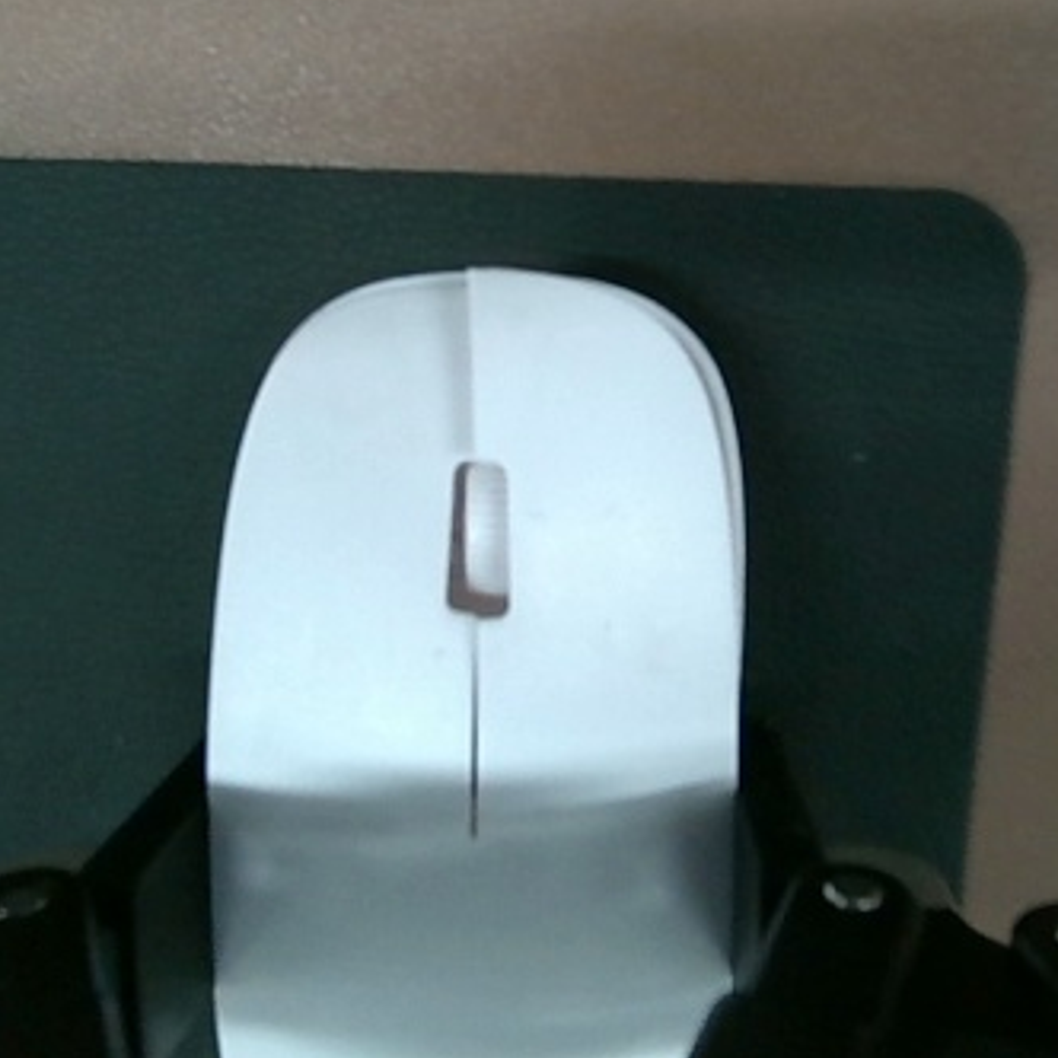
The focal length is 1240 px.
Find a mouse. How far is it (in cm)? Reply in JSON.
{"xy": [479, 578], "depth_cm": 13.0}
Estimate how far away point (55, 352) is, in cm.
16.2
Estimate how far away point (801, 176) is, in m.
0.148
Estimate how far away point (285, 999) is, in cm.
13.1
